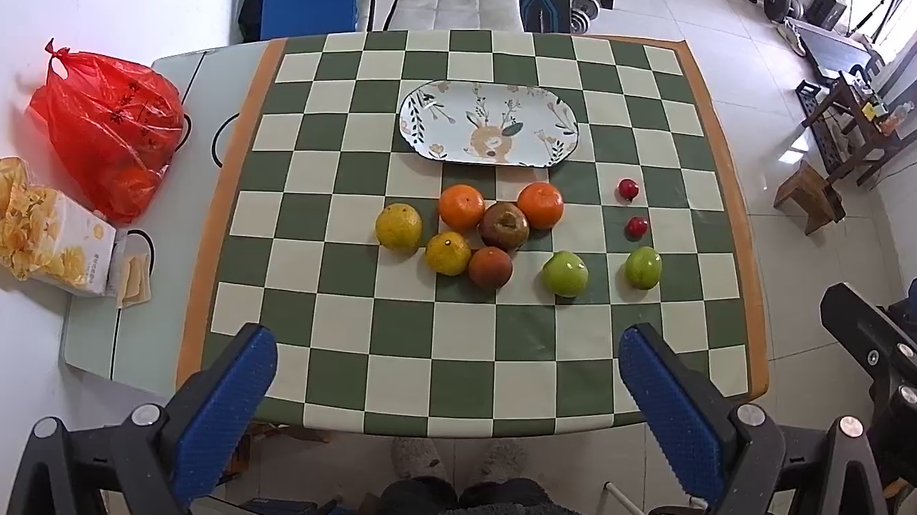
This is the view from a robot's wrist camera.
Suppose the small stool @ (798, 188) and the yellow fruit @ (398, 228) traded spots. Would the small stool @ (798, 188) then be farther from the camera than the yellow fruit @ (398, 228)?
no
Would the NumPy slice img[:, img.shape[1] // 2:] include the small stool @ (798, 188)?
yes
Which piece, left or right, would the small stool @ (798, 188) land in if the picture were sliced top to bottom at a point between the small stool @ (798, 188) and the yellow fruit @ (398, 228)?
right
